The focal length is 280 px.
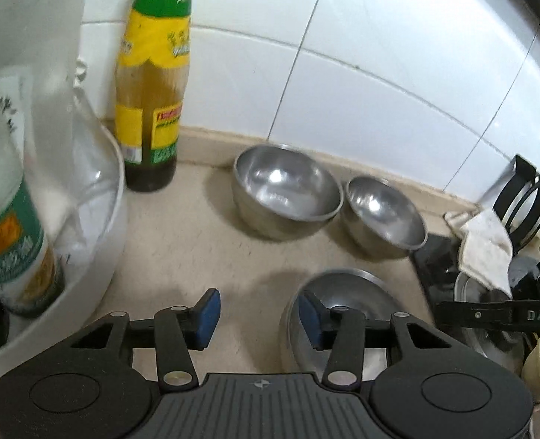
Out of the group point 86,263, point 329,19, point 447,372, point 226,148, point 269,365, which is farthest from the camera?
point 226,148

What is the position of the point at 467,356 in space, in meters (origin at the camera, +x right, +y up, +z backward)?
(0.056, -0.037, -0.056)

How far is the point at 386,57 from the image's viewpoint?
266mm

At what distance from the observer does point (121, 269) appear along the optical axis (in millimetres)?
213

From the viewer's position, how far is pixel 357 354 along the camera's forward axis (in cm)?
6.8

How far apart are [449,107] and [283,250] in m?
0.31

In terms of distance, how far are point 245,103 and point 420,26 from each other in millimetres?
236

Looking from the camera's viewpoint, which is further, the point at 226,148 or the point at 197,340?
the point at 226,148

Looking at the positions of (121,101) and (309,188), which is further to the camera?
(309,188)

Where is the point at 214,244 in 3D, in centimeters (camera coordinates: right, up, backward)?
(-5.3, -2.4, -26.3)

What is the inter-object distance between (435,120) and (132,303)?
424 millimetres

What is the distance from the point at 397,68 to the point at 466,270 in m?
0.30

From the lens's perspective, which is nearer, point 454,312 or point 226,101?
point 454,312

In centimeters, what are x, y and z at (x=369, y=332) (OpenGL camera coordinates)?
(3.7, -4.1, -9.2)

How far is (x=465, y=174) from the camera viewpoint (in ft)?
1.33

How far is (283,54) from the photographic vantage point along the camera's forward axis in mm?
265

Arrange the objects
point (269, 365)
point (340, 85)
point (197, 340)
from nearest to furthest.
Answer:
point (197, 340) → point (269, 365) → point (340, 85)

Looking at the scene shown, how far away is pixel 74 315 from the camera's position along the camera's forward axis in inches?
5.57

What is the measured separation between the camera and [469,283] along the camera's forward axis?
0.33 meters

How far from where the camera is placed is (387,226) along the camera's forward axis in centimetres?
33.5

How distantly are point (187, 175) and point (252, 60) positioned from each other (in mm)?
154

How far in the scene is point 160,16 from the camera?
15.7 centimetres

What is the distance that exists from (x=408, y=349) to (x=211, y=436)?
5.6 centimetres
